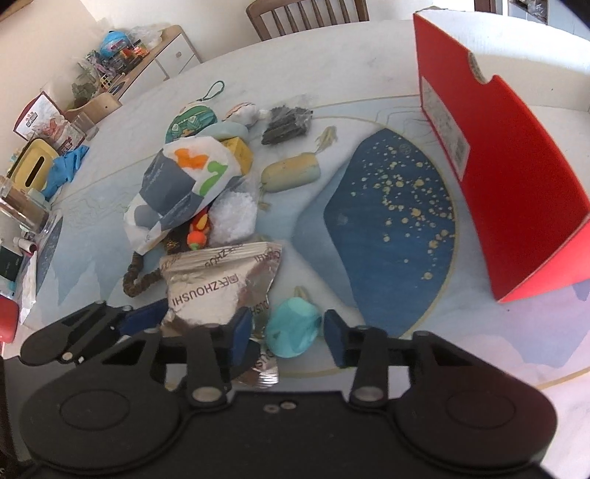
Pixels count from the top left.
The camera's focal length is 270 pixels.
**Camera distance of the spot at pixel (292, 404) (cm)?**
5.4 centimetres.

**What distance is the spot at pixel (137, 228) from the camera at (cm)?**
21.7 centimetres.

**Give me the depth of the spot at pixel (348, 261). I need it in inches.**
7.5 inches.

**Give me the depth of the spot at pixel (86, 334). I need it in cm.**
13.6 centimetres.

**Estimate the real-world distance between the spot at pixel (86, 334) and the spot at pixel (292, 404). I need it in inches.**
6.2 inches.

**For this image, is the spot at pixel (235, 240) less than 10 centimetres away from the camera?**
No.

